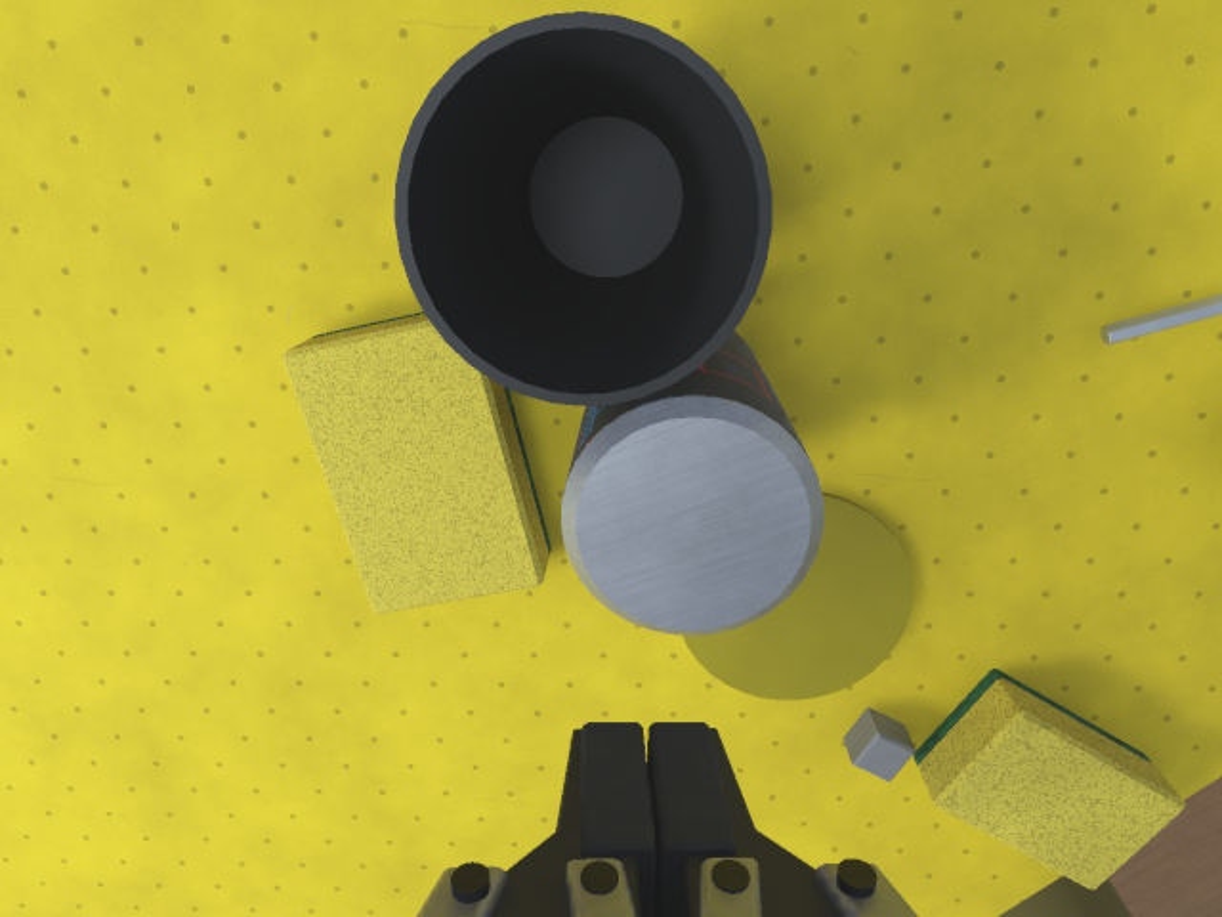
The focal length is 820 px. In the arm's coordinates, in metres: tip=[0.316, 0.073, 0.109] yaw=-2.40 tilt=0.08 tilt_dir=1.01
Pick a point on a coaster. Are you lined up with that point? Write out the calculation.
Coaster: pixel (821, 616)
Spot straight below the gripper: (645, 551)
Gap right in the picture ≈ 0.077 m
Gap up in the picture ≈ -0.087 m
Picture right, in the arm's axes = (cos(yaw), sin(yaw)) = (cos(-2.40), sin(-2.40)) = (-0.737, -0.675)
Picture up, in the arm's axes = (-sin(yaw), cos(yaw)) = (0.675, -0.737)
Move = gap right * picture right + gap up * picture up = 0.077 * (-0.737, -0.675) + (-0.087) * (0.675, -0.737) = (-0.115, 0.012) m
Target = tip + move = (0.316, 0.073) + (-0.115, 0.012) = (0.201, 0.085) m
Distance to move = sqrt((-0.115)^2 + 0.012^2) = 0.116 m
Lined up (within 0.02 m)? 0.116 >= 0.02, so no
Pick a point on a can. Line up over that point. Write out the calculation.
Can: pixel (694, 501)
Spot straight below the gripper: (645, 551)
Gap right in the picture ≈ 0.011 m
Gap up in the picture ≈ 0.014 m
Picture right, in the arm's axes = (cos(yaw), sin(yaw)) = (cos(-2.40), sin(-2.40)) = (-0.737, -0.675)
Picture up, in the arm's axes = (-sin(yaw), cos(yaw)) = (0.675, -0.737)
Move = gap right * picture right + gap up * picture up = 0.011 * (-0.737, -0.675) + 0.014 * (0.675, -0.737) = (0.001, -0.018) m
Target = tip + move = (0.316, 0.073) + (0.001, -0.018) = (0.317, 0.055) m
Distance to move = sqrt(0.001^2 + (-0.018)^2) = 0.018 m
Lined up before moving (within 0.02 m)? 0.018 < 0.02, so yes
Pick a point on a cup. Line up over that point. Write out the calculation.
Cup: pixel (583, 209)
Spot straight below the gripper: (645, 551)
Gap right in the picture ≈ -0.025 m
Gap up in the picture ≈ 0.075 m
Picture right, in the arm's axes = (cos(yaw), sin(yaw)) = (cos(-2.40), sin(-2.40)) = (-0.737, -0.675)
Picture up, in the arm's axes = (-sin(yaw), cos(yaw)) = (0.675, -0.737)
Move = gap right * picture right + gap up * picture up = -0.025 * (-0.737, -0.675) + 0.075 * (0.675, -0.737) = (0.069, -0.038) m
Target = tip + move = (0.316, 0.073) + (0.069, -0.038) = (0.385, 0.035) m
Distance to move = sqrt(0.069^2 + (-0.038)^2) = 0.079 m
Lined up before moving (within 0.02 m)? 0.079 >= 0.02, so no
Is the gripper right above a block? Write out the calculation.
Block: pixel (879, 744)
Spot straight below the gripper: (645, 551)
Gap right in the picture ≈ 0.103 m
Gap up in the picture ≈ -0.138 m
Picture right, in the arm's axes = (cos(yaw), sin(yaw)) = (cos(-2.40), sin(-2.40)) = (-0.737, -0.675)
Picture up, in the arm's axes = (-sin(yaw), cos(yaw)) = (0.675, -0.737)
Move = gap right * picture right + gap up * picture up = 0.103 * (-0.737, -0.675) + (-0.138) * (0.675, -0.737) = (-0.169, 0.032) m
Target = tip + move = (0.316, 0.073) + (-0.169, 0.032) = (0.147, 0.105) m
Distance to move = sqrt((-0.169)^2 + 0.032^2) = 0.172 m
Lined up (within 0.02 m)? 0.172 >= 0.02, so no
